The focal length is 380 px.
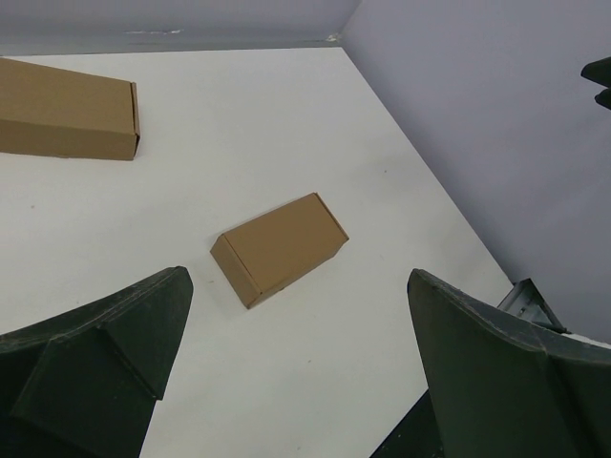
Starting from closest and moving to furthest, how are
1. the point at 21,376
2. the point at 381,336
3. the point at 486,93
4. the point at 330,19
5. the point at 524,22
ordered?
1. the point at 21,376
2. the point at 381,336
3. the point at 524,22
4. the point at 486,93
5. the point at 330,19

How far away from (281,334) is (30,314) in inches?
11.17

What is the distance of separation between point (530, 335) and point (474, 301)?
0.079 ft

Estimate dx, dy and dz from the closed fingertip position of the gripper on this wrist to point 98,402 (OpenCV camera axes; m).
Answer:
(-0.046, 0.024, -0.062)

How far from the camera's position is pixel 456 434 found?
0.099 m

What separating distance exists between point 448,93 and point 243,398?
737mm

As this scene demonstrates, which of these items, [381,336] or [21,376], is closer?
[21,376]

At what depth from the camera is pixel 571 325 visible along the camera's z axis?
0.789 meters

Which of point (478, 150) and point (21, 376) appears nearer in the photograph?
point (21, 376)

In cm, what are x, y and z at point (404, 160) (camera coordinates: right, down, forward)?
(21.0, -16.0, 83.0)

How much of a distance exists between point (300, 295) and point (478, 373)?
0.466m

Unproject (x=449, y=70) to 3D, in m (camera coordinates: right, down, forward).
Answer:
(0.301, -0.351, 0.800)

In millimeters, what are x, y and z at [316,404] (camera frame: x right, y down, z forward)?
(9, 223, 484)

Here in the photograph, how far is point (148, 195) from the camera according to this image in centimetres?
50.3

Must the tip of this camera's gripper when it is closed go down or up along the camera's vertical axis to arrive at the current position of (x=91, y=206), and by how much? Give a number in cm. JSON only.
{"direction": "up", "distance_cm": 4.9}

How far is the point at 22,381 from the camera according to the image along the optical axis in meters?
0.065

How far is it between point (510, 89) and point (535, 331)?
0.789m

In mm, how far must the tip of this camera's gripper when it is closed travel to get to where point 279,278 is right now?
337

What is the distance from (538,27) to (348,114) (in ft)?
1.231

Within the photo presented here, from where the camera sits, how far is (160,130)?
22.03 inches

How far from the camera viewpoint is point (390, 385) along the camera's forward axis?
552 mm

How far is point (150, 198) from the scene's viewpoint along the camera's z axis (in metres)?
0.502

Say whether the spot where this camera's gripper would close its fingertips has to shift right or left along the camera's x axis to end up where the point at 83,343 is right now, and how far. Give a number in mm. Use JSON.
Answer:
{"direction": "left", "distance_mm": 45}

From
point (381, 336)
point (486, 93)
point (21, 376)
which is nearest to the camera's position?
point (21, 376)

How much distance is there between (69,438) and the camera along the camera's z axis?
0.079 metres

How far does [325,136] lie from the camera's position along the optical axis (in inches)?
28.93

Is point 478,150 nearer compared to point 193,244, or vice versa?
point 193,244
